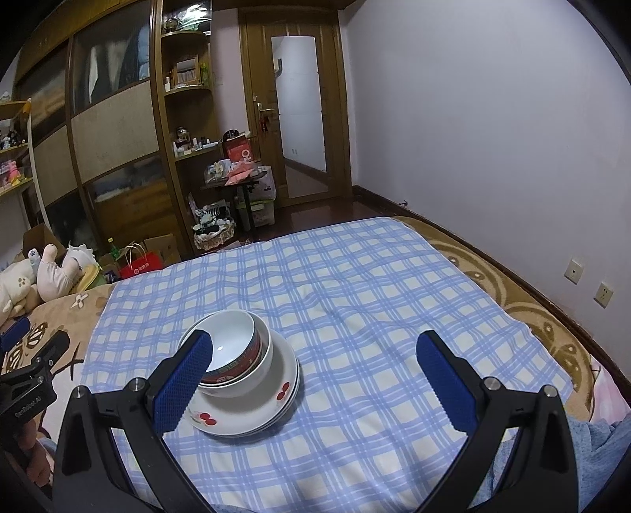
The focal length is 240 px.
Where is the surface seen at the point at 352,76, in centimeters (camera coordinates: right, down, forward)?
(34.6, -170.0, 175.2)

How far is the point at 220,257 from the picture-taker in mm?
614

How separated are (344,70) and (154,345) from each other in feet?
8.037

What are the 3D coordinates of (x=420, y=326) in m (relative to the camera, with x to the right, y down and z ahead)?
(0.169, 0.106, 0.357)

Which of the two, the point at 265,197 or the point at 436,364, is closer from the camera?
the point at 436,364

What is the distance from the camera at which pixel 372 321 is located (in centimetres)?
37.1

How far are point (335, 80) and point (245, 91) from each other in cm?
82.8

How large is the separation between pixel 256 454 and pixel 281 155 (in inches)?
83.88

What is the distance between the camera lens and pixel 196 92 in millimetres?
1139

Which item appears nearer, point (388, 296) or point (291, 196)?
point (388, 296)

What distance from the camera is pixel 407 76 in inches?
47.29

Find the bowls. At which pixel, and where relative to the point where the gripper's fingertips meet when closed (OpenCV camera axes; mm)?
[233, 347], offset (-103, 71, 147)

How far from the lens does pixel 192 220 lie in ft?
4.778

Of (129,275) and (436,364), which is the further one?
(129,275)

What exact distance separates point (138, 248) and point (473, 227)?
6.093ft

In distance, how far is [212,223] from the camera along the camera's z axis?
1410mm

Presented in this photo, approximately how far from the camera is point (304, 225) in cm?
186.9

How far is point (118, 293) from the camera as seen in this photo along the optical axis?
511 mm
